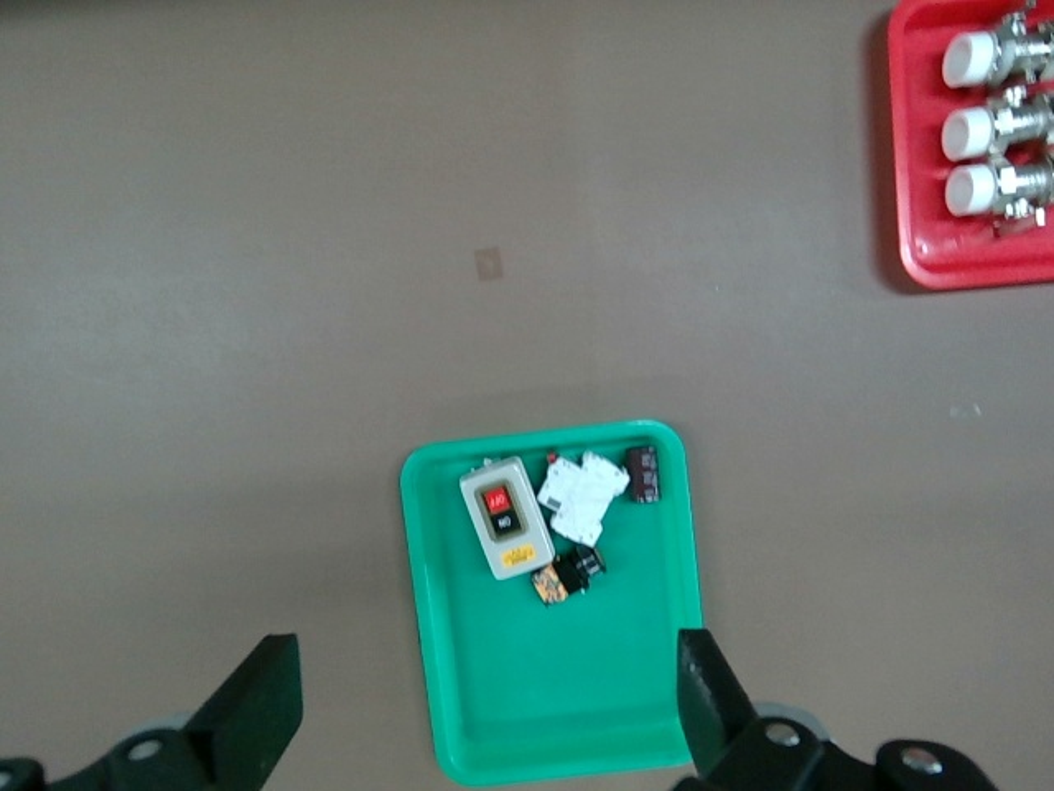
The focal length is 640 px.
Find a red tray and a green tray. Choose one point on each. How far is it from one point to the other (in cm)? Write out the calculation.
Red tray: at (949, 251), depth ~ 59.2 cm
Green tray: at (544, 692), depth ~ 62.5 cm
Offset across the image ~ 57.1 cm
Depth offset = 62.5 - 59.2 = 3.3 cm
Total distance = sqrt(offset across the image**2 + depth offset**2) = sqrt(57.1**2 + 3.3**2) = 57.2 cm
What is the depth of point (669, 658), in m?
0.62
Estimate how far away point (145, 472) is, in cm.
61.3
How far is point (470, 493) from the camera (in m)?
0.56
